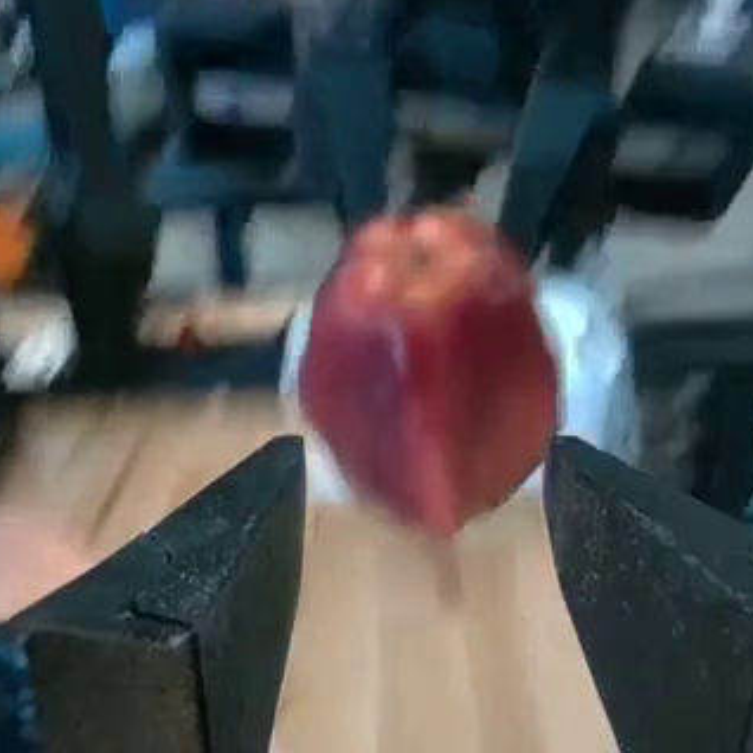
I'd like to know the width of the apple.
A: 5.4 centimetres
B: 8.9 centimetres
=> A
